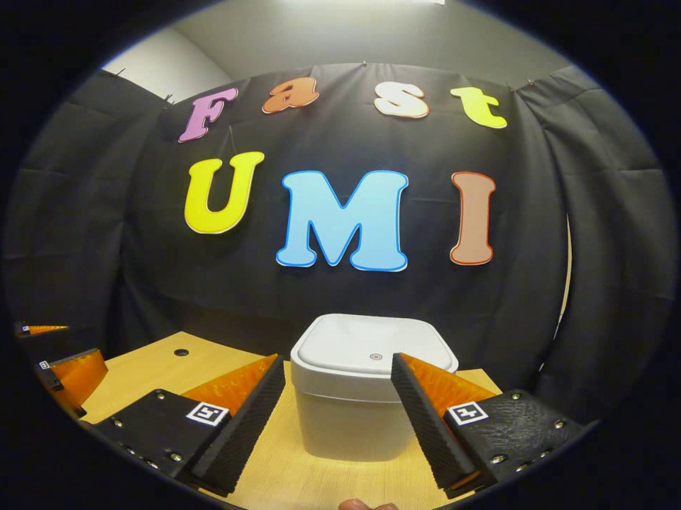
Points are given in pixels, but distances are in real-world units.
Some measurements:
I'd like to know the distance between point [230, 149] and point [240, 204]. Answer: Approximately 24.3 cm.
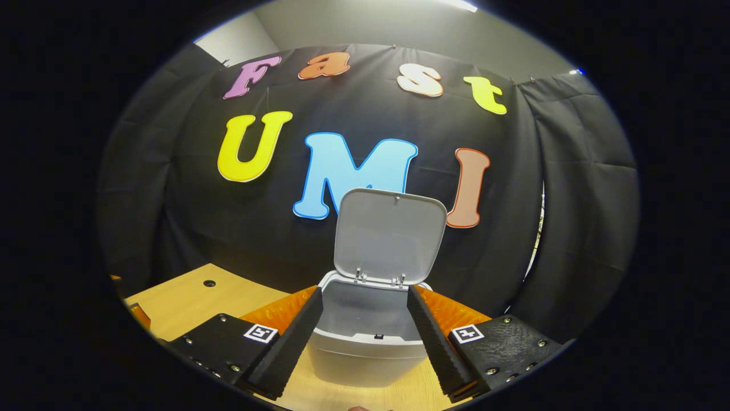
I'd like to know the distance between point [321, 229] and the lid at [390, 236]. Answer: Approximately 27.5 cm.
